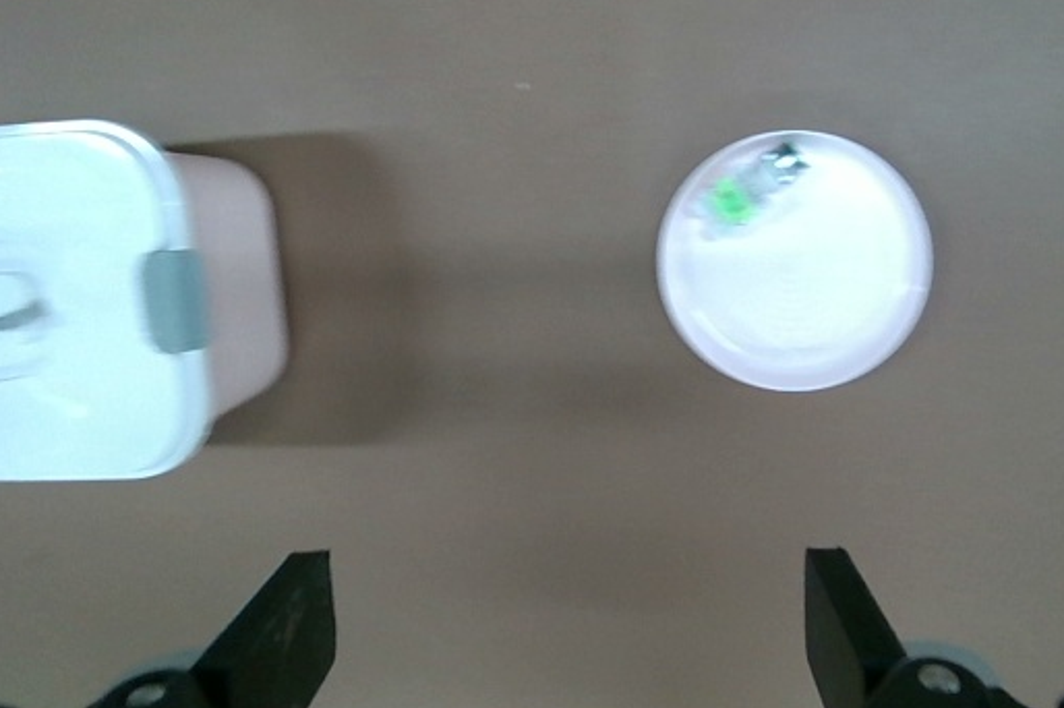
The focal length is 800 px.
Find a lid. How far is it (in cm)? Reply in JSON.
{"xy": [81, 299], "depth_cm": 52.1}
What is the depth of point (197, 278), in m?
0.516
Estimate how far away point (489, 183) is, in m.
0.620
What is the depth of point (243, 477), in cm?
69.5
